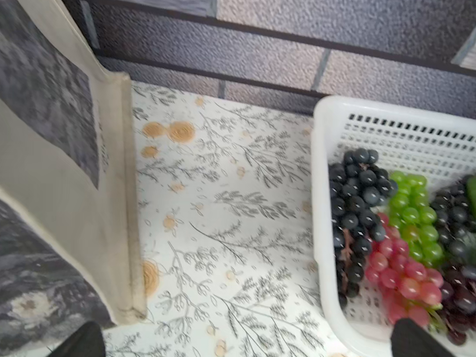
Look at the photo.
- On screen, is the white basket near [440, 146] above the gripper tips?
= yes
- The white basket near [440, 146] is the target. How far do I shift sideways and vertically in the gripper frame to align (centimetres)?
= 25.8 to the right, 6.9 down
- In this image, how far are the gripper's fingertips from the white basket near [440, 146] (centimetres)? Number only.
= 39.8
